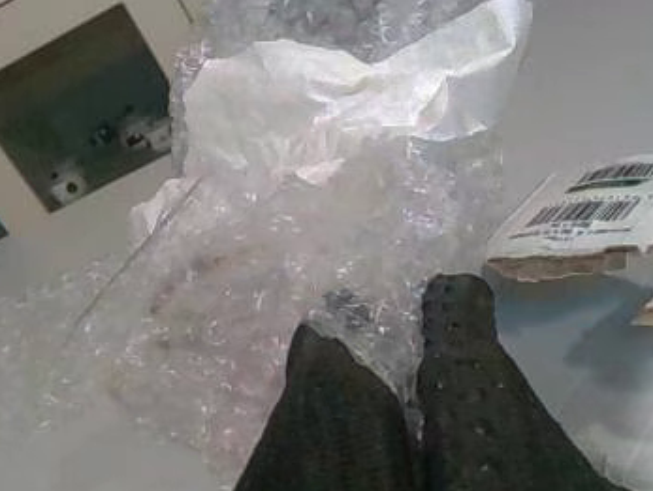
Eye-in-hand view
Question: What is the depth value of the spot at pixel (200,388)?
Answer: 11.9 centimetres

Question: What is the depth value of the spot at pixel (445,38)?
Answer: 12.2 centimetres

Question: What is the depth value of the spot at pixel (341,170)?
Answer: 11.3 centimetres

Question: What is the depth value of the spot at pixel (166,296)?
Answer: 12.3 centimetres

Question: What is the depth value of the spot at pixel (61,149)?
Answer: 100.3 centimetres

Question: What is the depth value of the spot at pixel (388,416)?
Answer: 7.3 centimetres

